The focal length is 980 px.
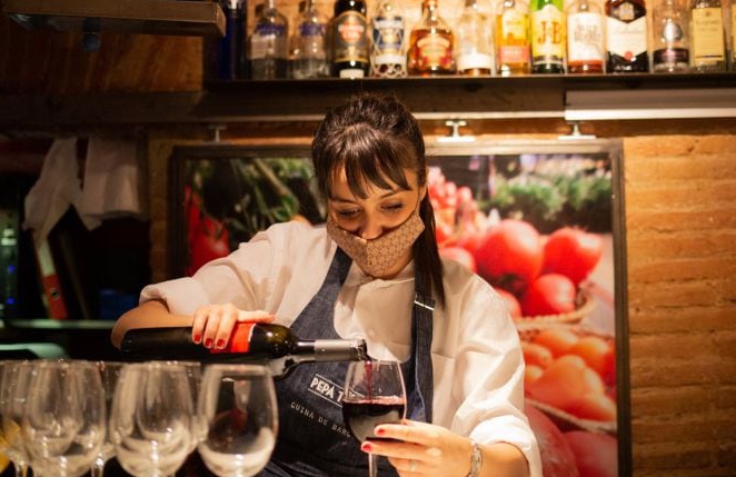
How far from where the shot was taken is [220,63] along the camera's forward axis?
298 cm

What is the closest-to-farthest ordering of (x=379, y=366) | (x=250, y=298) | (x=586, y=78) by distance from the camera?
(x=379, y=366)
(x=250, y=298)
(x=586, y=78)

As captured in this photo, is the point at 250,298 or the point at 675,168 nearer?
the point at 250,298

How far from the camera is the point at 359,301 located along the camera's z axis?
6.90 ft

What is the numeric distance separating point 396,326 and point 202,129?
4.22ft

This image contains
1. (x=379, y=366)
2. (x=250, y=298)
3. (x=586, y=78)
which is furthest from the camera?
(x=586, y=78)

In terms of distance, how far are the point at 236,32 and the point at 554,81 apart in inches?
38.8

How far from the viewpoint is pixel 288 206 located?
3045 mm

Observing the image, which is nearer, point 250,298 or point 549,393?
point 250,298

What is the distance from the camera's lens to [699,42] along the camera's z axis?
2913mm

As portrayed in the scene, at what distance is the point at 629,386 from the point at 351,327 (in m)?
1.22

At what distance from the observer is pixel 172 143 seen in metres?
3.11

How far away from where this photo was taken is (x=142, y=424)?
3.42 feet

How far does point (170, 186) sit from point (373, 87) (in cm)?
71

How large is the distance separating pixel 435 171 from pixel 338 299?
983 mm

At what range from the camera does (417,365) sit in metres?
1.95

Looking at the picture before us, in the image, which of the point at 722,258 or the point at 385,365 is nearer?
the point at 385,365

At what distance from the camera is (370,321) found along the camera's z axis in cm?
210

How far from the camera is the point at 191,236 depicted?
3054mm

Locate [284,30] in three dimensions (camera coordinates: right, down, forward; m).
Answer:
(-0.26, -0.64, 3.01)

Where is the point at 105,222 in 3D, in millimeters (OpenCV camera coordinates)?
(-1355, -81, 5033)

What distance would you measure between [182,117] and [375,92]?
0.61 meters

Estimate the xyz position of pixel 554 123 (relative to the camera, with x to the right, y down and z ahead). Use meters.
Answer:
(0.58, -0.36, 3.04)
